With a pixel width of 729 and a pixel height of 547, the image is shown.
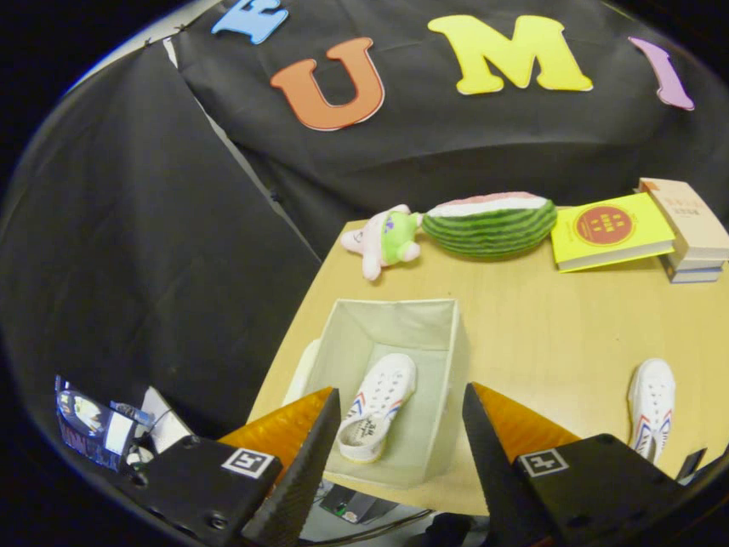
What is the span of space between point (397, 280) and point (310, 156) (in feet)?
1.703

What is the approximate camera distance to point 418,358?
465 mm

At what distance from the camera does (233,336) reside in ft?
3.156

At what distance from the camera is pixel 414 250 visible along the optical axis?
61.9 cm

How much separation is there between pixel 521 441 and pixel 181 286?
99.1cm

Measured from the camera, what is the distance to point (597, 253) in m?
0.378

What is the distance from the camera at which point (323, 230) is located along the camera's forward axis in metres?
1.028

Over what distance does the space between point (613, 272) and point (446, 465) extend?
1.736 feet

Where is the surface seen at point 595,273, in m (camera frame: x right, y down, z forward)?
(0.467, -0.006, 0.414)

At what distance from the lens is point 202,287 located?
0.836m

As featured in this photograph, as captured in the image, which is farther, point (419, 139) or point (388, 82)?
point (419, 139)

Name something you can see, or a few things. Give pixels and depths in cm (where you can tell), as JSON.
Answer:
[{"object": "small plush toy", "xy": [388, 239], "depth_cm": 62.3}, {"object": "wooden table", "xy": [573, 330], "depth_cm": 36.6}, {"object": "watermelon slice", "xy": [490, 223], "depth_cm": 47.9}, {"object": "open storage box", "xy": [446, 347]}, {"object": "yellow book", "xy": [610, 230], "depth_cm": 37.5}]

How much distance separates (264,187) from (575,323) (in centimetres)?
106.1

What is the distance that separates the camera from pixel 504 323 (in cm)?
44.8

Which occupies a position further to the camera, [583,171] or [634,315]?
[583,171]

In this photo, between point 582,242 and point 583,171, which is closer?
point 582,242

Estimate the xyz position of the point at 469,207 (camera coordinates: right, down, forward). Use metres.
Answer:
(0.207, -0.153, 0.505)

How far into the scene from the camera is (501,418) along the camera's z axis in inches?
3.76
